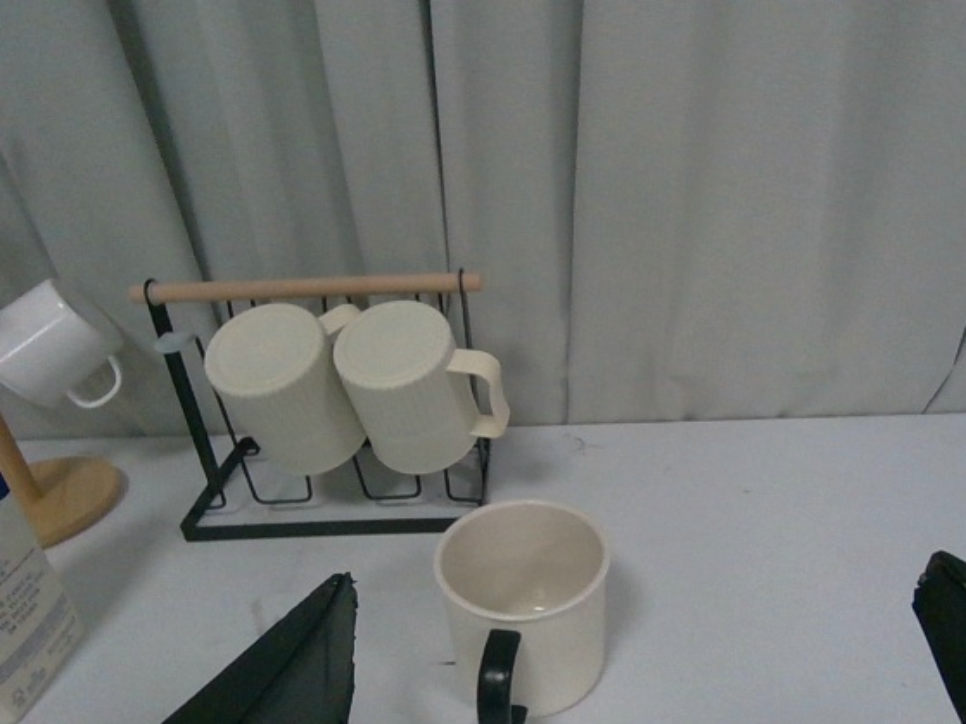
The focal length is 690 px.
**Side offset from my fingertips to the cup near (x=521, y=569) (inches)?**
1.2 inches left.

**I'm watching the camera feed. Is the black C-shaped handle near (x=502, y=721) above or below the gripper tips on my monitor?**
Below.

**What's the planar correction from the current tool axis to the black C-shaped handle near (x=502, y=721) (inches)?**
1.3 inches left, 8.3 inches down.

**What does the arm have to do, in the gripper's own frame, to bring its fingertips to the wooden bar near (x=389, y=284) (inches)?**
4.9 inches left, 3.4 inches down, 15.3 inches forward.

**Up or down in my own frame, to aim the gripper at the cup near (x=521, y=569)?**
Down.

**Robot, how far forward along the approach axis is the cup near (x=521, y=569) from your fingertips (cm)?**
24.8 centimetres.

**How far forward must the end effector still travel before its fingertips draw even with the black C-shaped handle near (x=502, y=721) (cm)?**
13.2 centimetres.

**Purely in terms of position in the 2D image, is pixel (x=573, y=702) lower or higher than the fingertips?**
Lower.

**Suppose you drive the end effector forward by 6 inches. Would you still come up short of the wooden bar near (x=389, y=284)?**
Yes.

